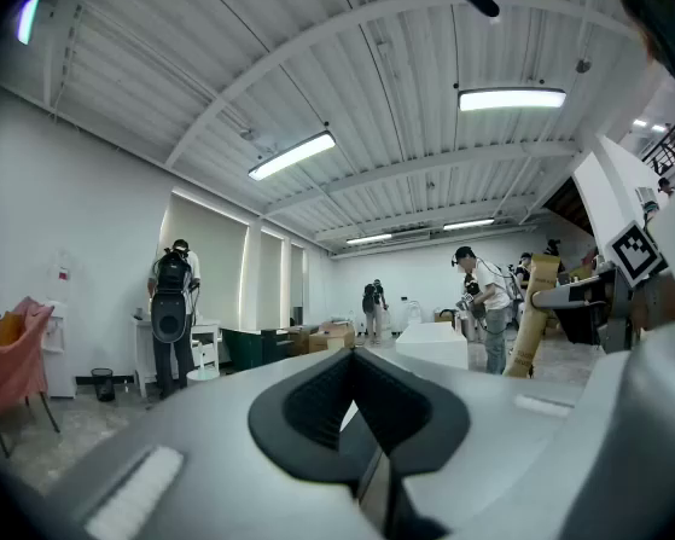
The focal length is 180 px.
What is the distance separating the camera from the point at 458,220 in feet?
12.452

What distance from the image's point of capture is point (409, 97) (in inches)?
49.98

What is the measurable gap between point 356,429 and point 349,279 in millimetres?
5078

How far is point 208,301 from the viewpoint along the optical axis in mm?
2582

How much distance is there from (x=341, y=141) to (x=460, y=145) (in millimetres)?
1584

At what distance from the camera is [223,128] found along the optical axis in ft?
5.184

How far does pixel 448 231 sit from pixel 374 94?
410.5 cm

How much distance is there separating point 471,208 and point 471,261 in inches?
96.10

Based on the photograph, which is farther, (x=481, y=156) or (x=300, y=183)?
(x=300, y=183)

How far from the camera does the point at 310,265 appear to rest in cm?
492.0

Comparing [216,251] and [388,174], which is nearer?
[388,174]

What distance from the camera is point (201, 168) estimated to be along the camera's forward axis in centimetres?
212.9

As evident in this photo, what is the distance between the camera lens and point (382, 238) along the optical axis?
4.402 metres

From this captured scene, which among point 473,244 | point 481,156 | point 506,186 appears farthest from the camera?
point 473,244

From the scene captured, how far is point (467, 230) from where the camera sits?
4.101 meters

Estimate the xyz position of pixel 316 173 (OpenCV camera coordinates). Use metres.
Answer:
(-0.326, -1.443, 2.521)

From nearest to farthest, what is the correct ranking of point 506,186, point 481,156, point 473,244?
point 481,156 < point 506,186 < point 473,244

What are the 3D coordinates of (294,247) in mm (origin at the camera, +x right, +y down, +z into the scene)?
(-1117, -582, 4603)

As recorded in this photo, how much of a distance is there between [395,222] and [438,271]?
6.207 ft

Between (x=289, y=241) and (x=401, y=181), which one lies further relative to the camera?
(x=289, y=241)

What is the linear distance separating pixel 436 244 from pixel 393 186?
2589mm

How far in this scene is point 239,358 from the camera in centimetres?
238.3

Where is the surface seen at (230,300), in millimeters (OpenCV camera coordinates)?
(-1862, 533, 2947)
